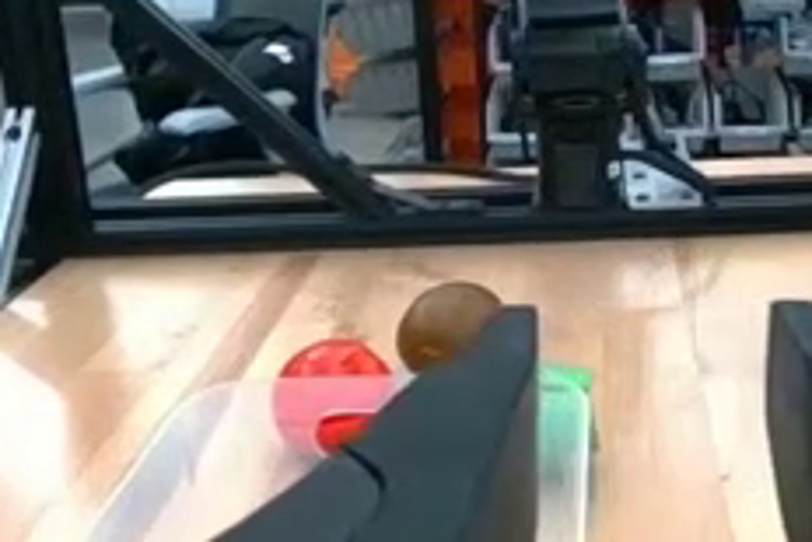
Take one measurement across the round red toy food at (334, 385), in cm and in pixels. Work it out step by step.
Real size ~ 5.0 cm
Opposite edges: (285, 434), (370, 350)
Size in the image = sqrt((370 - 285)**2 + (434 - 350)**2) = 120 px
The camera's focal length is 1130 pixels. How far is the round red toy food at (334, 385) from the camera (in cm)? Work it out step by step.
Depth = focal length * real size / size in the image = 1130 * 5.0 / 120 = 47.1 cm
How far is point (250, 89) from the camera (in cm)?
74.4
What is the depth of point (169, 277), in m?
0.732
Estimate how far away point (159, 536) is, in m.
0.447
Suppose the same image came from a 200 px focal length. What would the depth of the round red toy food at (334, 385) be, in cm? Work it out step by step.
Depth = focal length * real size / size in the image = 200 * 5.0 / 120 = 8.3 cm
